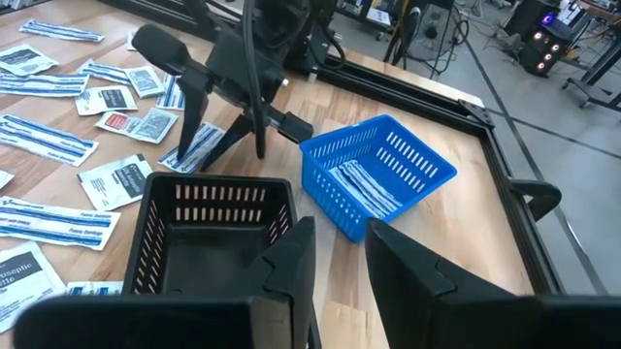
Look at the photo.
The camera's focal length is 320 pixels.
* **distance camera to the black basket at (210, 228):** 28.2 centimetres.
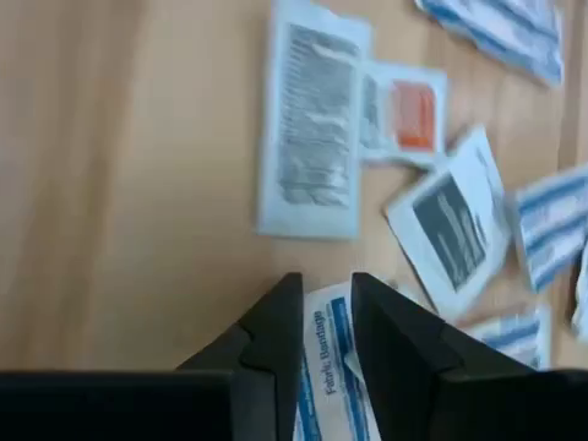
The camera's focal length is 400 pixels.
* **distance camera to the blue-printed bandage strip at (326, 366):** 11.6 centimetres.
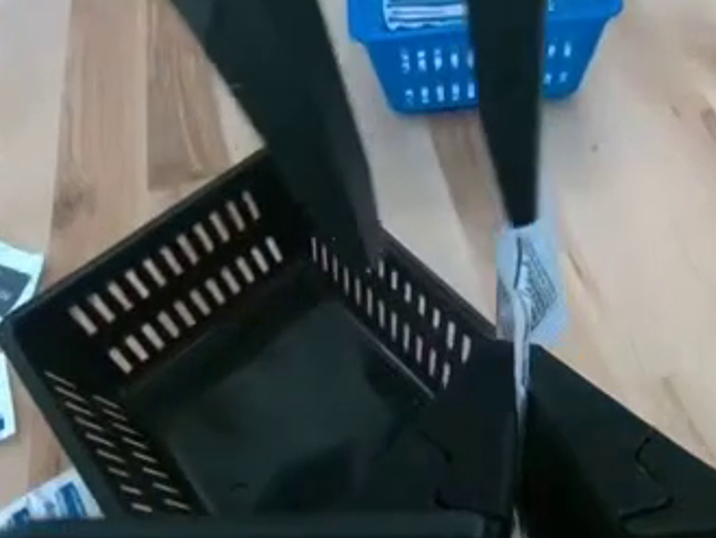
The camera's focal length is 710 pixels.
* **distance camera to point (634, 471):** 6.3 centimetres.
